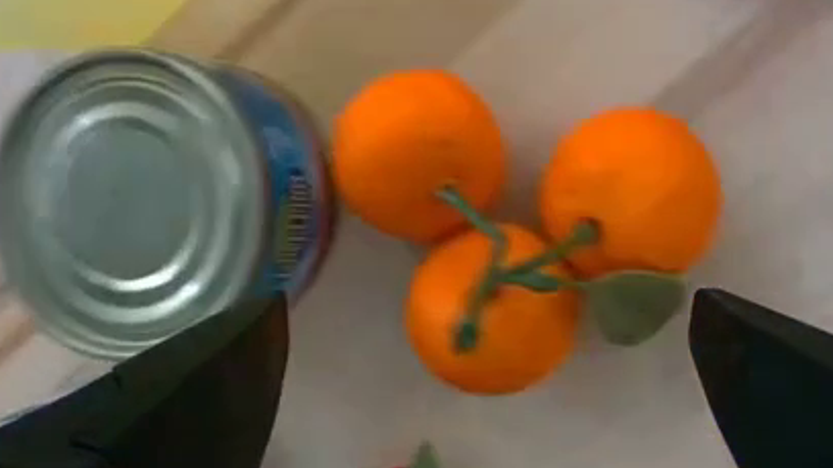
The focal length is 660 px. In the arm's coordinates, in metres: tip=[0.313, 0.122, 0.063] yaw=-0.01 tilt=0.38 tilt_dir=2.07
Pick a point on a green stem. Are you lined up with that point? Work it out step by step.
Green stem: pixel (497, 268)
Going straight down, the gripper lands at: (511, 283)
Offset right in the image: about -0.003 m
Offset up in the image: about 0.003 m
Image right, in the arm's axes = (cos(yaw), sin(yaw)) = (cos(-0.01), sin(-0.01)) = (1.000, -0.010)
Image up, in the arm's axes = (-sin(yaw), cos(yaw)) = (0.010, 1.000)
Move = offset right * image right + offset up * image up = -0.003 * (1.000, -0.010) + 0.003 * (0.010, 1.000) = (-0.003, 0.003) m
Goal = tip + move = (0.313, 0.122) + (-0.003, 0.003) = (0.310, 0.125) m
Length of the move = sqrt((-0.003)^2 + 0.003^2) = 0.004 m
Lined up (within 0.02 m)? 0.004 < 0.02, so yes
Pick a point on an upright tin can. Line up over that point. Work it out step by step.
Upright tin can: pixel (152, 203)
Going straight down, the gripper lands at: (511, 283)
Offset right in the image: about -0.088 m
Offset up in the image: about 0.017 m
Image right, in the arm's axes = (cos(yaw), sin(yaw)) = (cos(-0.01), sin(-0.01)) = (1.000, -0.010)
Image up, in the arm's axes = (-sin(yaw), cos(yaw)) = (0.010, 1.000)
Move = offset right * image right + offset up * image up = -0.088 * (1.000, -0.010) + 0.017 * (0.010, 1.000) = (-0.088, 0.018) m
Goal = tip + move = (0.313, 0.122) + (-0.088, 0.018) = (0.225, 0.140) m
Length of the move = sqrt((-0.088)^2 + 0.018^2) = 0.090 m
Lined up already (within 0.02 m)? 0.090 >= 0.02, so no
